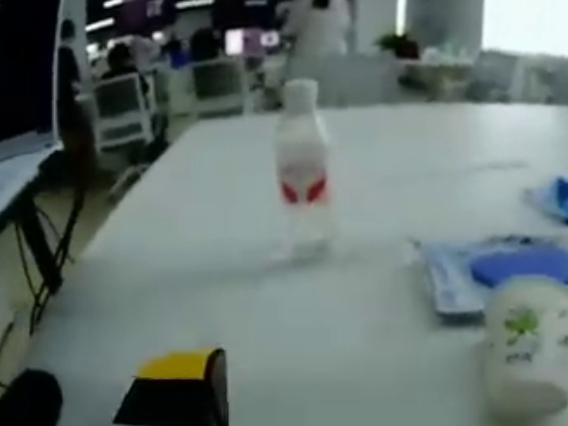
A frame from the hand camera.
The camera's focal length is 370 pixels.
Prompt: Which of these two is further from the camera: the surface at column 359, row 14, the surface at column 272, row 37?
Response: The surface at column 359, row 14

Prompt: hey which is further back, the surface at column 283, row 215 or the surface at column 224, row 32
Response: The surface at column 224, row 32

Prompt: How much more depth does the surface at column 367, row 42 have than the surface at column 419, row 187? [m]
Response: Roughly 4.76m

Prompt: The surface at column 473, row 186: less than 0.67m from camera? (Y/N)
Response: Y

